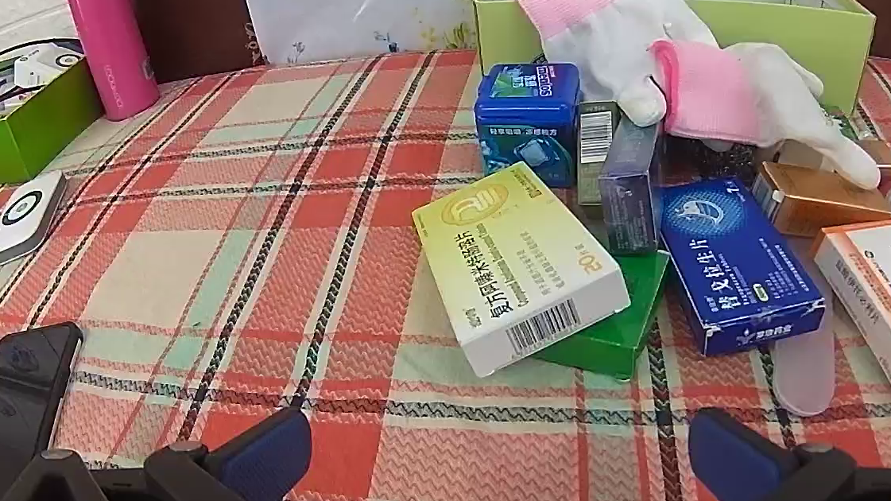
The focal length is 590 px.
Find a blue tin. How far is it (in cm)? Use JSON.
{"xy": [526, 112], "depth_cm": 30.4}
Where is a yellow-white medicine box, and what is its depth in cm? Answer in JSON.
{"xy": [520, 278], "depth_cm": 22.5}
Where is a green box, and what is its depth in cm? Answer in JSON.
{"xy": [610, 328], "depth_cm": 23.1}
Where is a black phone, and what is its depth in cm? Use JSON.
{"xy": [14, 422], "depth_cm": 21.9}
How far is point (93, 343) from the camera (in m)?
0.267
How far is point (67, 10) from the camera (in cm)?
50.3
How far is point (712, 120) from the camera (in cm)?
29.8
